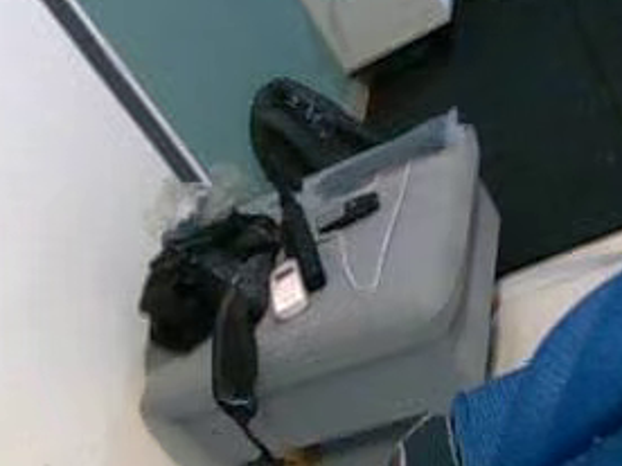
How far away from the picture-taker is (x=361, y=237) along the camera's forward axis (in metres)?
1.26

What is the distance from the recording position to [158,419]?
1.28 m

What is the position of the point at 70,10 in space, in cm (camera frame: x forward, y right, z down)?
(150.1, -36.9, -34.2)

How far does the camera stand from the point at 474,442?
0.09 m

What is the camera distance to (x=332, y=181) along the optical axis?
1.44m

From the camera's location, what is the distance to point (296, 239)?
1.30 m

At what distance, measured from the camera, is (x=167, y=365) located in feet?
4.18

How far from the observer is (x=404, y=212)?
49.73 inches

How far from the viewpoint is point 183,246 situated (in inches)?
49.44

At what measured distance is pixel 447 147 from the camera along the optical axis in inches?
52.93
